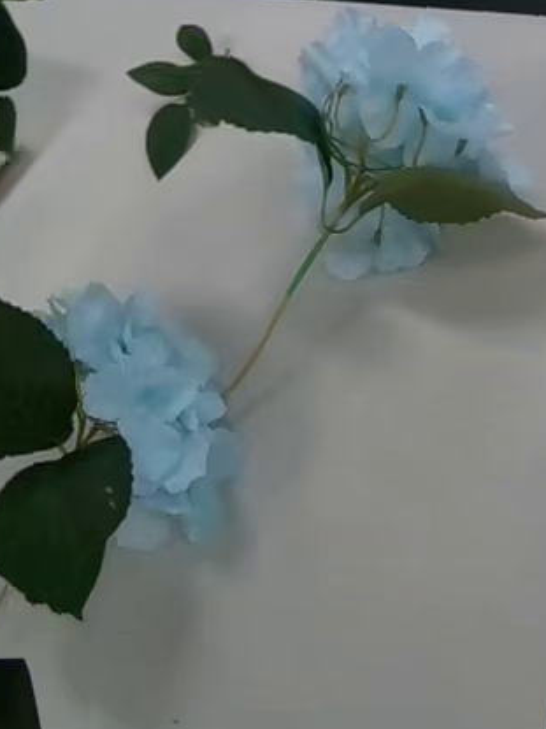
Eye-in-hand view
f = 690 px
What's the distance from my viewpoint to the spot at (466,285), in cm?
From where the picture was taken, the spot at (466,285) is about 38.0 cm away.

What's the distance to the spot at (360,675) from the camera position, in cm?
The camera's distance to the spot at (360,675) comes out to 31.5 cm.

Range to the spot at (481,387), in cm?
The spot at (481,387) is at a depth of 34.9 cm.

